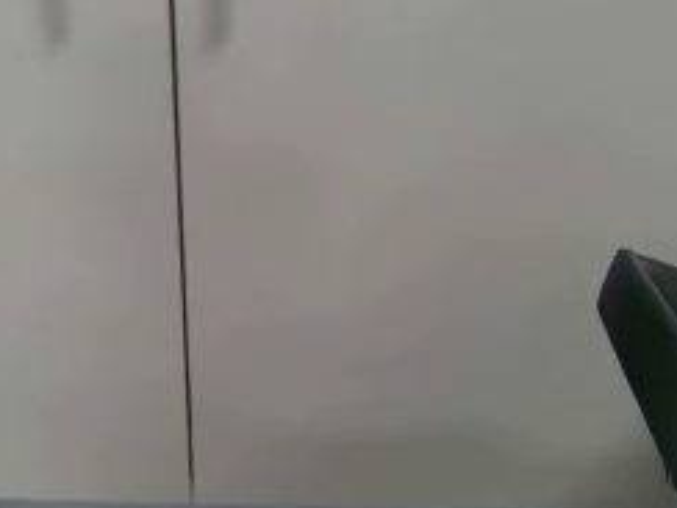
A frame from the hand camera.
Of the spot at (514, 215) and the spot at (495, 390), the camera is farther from the spot at (495, 390).
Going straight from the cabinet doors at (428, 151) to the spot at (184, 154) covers 5.1 in.
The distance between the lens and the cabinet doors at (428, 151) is 19.8 in.
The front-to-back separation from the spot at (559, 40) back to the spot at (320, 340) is 4.7 in.
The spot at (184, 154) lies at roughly 19.4 in from the camera.
